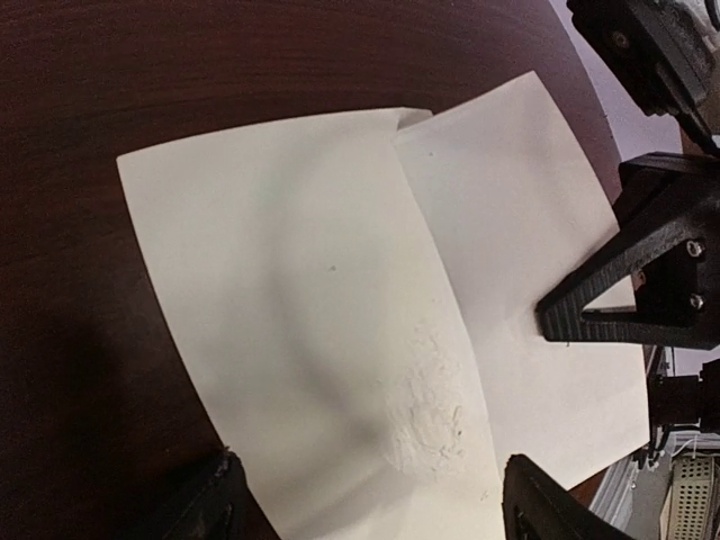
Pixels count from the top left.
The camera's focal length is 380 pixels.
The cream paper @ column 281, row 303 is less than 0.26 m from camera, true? yes
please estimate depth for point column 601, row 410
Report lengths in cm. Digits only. 13.5
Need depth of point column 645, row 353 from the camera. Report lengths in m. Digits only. 0.386
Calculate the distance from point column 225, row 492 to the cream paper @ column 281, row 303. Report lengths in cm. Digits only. 5.7
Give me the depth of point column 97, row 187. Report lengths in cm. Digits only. 8.3
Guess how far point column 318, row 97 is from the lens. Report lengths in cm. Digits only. 13.3
